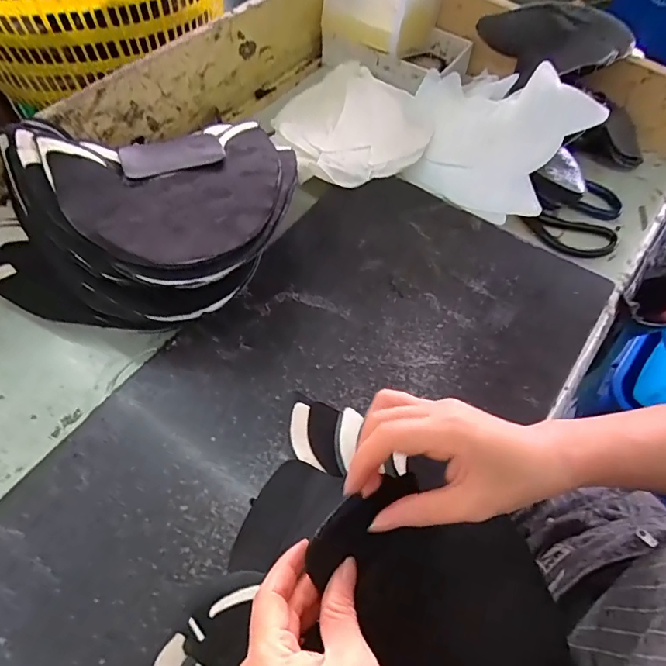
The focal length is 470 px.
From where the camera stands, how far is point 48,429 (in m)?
0.400

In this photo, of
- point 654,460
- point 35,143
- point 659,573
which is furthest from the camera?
point 35,143

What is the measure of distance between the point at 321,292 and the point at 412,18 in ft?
1.508

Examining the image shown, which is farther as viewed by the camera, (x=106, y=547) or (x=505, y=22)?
(x=505, y=22)

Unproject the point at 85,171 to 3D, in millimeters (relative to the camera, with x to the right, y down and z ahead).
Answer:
(-217, -141, 421)

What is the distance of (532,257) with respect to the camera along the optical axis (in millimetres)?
475

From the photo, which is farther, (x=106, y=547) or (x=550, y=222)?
(x=550, y=222)

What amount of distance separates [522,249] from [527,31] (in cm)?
32.6

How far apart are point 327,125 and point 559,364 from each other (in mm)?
375

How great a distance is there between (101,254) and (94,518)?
0.639 ft

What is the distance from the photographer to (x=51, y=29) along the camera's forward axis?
0.918m

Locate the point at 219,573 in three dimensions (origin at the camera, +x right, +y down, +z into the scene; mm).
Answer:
(-78, 164, 315)

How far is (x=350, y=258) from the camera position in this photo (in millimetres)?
464

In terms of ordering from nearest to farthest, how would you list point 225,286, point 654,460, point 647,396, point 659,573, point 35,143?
point 659,573 → point 654,460 → point 225,286 → point 35,143 → point 647,396

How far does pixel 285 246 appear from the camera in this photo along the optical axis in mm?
466

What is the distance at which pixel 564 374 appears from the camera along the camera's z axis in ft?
1.312

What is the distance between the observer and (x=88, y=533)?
0.328 metres

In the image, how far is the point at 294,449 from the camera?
0.359 m

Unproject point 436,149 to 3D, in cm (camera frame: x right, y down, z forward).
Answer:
(12.0, -21.1, 55.2)

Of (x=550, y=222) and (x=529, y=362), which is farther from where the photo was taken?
(x=550, y=222)

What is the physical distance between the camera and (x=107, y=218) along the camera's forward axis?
1.252ft

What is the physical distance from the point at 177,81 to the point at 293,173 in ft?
0.745

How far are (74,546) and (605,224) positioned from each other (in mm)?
601
